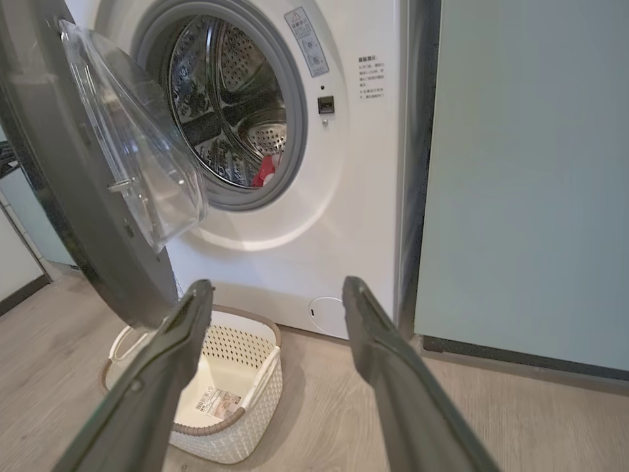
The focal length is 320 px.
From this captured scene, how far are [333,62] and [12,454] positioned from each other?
890 millimetres

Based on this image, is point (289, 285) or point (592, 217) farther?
point (289, 285)

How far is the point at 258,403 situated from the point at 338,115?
1.387ft

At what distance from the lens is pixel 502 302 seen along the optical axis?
0.52 metres

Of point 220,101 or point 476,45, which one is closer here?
point 476,45

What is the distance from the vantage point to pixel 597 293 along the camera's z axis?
1.531ft

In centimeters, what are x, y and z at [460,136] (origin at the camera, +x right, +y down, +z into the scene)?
(17.5, -12.0, 40.8)

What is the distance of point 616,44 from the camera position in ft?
1.06

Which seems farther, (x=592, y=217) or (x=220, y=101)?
(x=220, y=101)

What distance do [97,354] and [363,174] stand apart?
30.54 inches

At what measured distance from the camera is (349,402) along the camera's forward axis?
1.919ft

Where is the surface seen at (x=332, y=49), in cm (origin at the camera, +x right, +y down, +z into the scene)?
(2.2, -23.0, 39.7)

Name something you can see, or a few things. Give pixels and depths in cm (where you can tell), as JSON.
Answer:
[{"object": "grey gasket", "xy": [301, 131], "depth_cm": 48.0}, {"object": "bright red clothes", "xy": [265, 172]}, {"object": "perforated steel drum", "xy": [228, 98], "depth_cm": 81.5}]

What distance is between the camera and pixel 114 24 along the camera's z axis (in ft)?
1.53

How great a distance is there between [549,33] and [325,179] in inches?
11.79

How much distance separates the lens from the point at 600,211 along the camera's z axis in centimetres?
40.9

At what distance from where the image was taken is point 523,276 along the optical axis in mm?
485

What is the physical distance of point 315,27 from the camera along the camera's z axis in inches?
15.51
